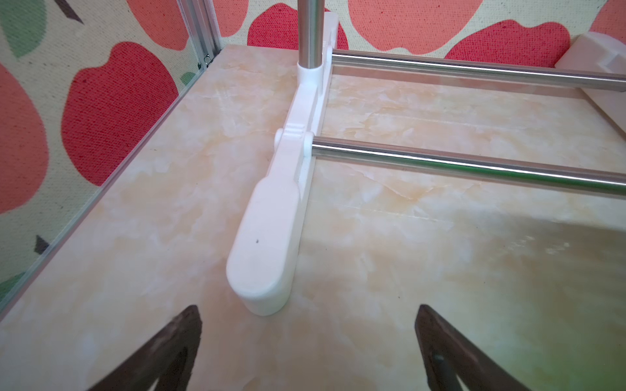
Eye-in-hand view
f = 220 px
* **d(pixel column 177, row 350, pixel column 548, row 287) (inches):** 9.0
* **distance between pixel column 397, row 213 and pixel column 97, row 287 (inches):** 8.9
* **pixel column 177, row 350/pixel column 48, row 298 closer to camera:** pixel column 177, row 350
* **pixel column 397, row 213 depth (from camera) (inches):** 7.3
